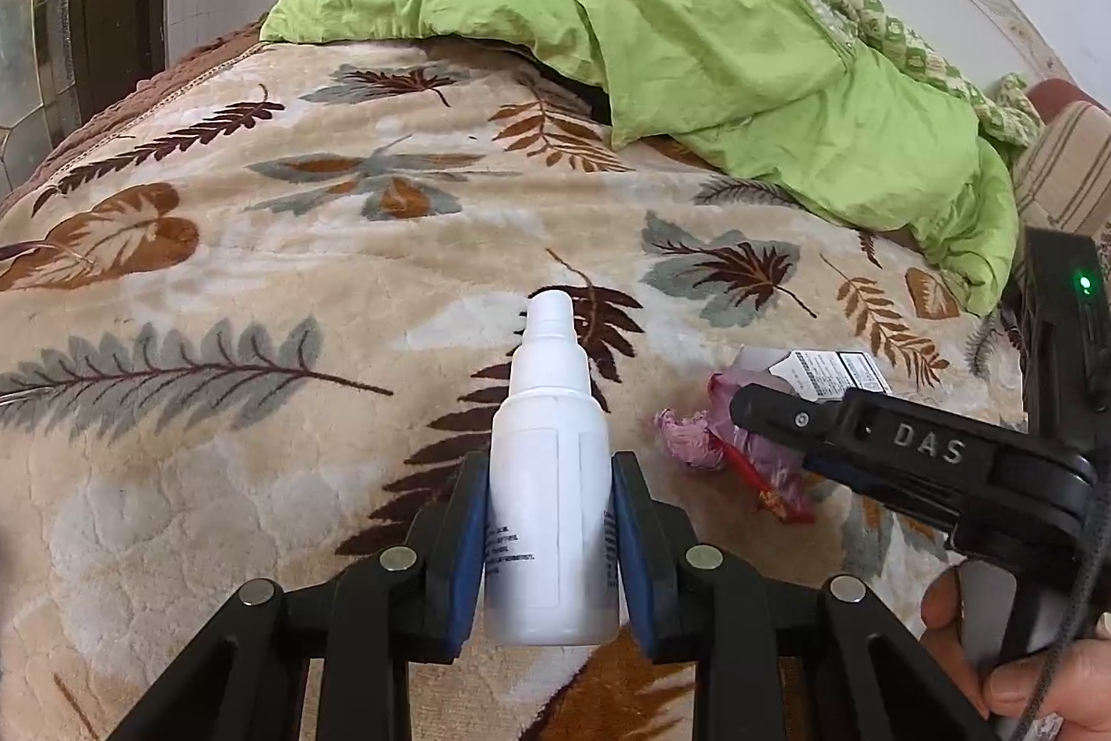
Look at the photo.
Is a rumpled green quilt visible? Write 1 for yes and 0 for no.
1
Where in the image can you see a leaf-pattern blanket?
[242, 307]
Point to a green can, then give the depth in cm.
No green can visible.
Give a pixel on a white spray bottle, and its distance along the optical axis in cm.
[551, 486], 9.9 cm
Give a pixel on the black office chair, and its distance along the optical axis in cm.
Not in this picture.
